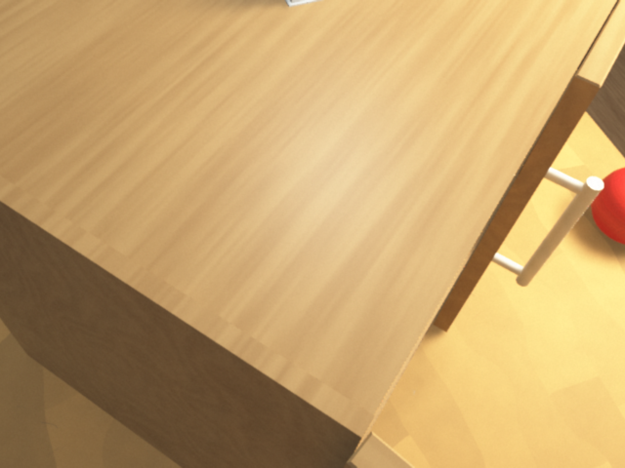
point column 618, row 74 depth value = 191.0cm
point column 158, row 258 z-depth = 24.1cm
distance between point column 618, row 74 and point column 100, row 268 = 202.1cm
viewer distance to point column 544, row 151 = 36.9cm
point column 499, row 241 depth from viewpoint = 44.4cm
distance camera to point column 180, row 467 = 48.4cm
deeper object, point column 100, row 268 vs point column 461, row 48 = point column 461, row 48
